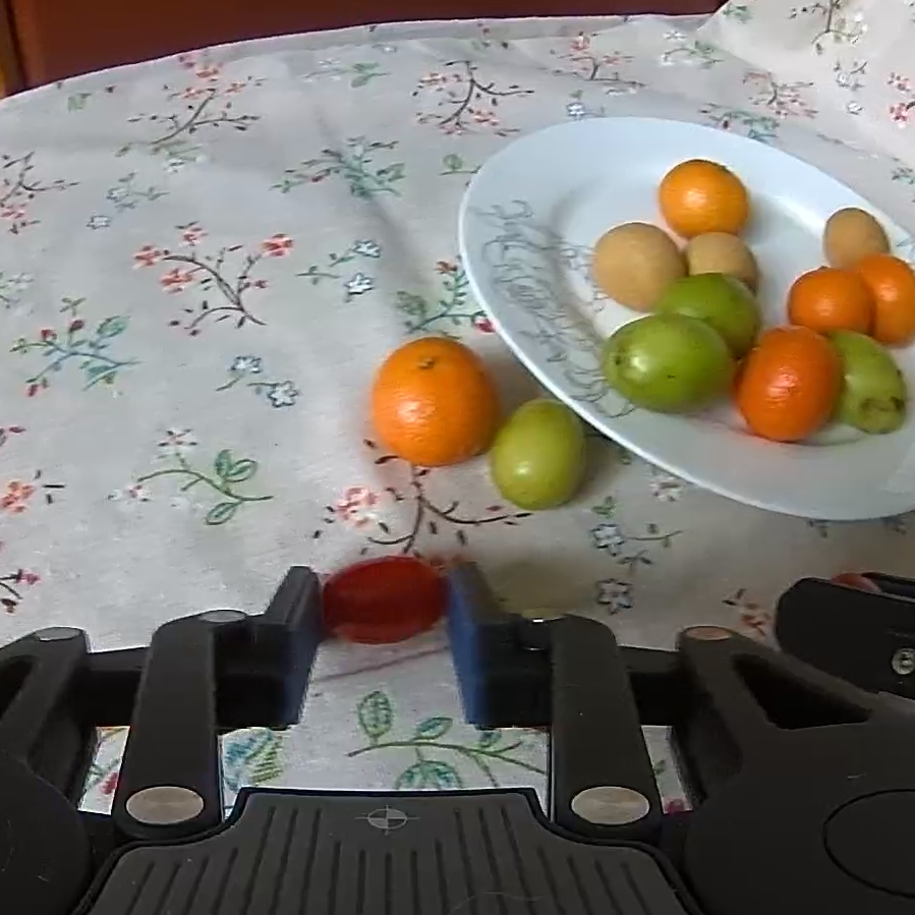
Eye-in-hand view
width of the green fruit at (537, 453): 2.4 centimetres
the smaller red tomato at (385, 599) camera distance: 15.8 centimetres
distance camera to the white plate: 26.5 centimetres
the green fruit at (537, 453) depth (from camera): 18.3 centimetres
